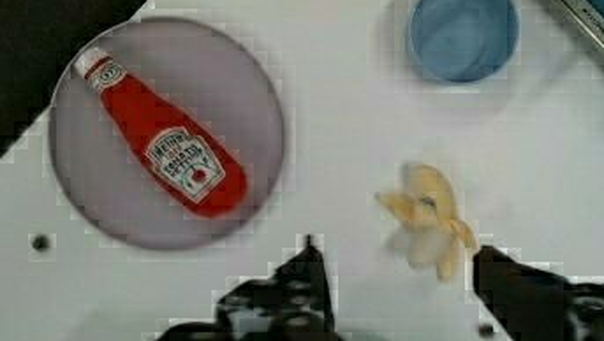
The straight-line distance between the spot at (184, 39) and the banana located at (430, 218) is 0.325 m.
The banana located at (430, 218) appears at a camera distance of 0.580 m.
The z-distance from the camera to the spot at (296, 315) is 0.109 m.
